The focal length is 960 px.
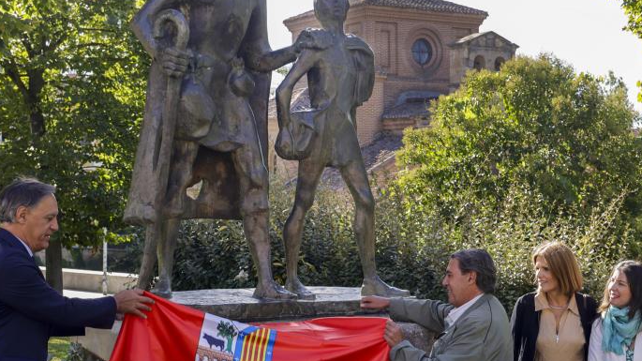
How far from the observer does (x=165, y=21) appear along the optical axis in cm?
641

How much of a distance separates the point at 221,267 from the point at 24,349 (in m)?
10.3

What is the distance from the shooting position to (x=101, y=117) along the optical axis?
22789mm

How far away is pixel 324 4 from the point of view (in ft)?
22.8

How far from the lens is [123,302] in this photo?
16.9 feet

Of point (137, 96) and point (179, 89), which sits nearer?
point (179, 89)

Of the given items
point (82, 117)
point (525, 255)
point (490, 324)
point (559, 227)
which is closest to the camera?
point (490, 324)

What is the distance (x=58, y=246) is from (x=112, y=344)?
60.8 ft

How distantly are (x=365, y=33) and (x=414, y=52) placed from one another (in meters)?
3.66

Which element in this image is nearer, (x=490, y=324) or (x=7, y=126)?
(x=490, y=324)

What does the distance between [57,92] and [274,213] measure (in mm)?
11001

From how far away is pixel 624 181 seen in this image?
118 ft

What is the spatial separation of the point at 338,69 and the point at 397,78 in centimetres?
5376

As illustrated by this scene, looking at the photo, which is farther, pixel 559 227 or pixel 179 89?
pixel 559 227

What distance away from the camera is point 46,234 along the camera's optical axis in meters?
4.71

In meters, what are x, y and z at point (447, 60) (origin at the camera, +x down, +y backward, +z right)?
(-7.71, -61.26, 8.13)

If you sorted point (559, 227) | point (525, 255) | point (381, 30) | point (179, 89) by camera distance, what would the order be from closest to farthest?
point (179, 89) → point (525, 255) → point (559, 227) → point (381, 30)

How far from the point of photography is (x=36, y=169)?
22.2 m

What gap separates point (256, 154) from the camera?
6.76 meters

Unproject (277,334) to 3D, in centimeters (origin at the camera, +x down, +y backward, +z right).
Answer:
(85, -536, -24)

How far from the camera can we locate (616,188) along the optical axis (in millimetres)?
35368

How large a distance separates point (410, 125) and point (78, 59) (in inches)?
1316

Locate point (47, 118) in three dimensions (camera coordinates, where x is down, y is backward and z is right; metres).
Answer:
(-1.50, -23.48, -6.60)
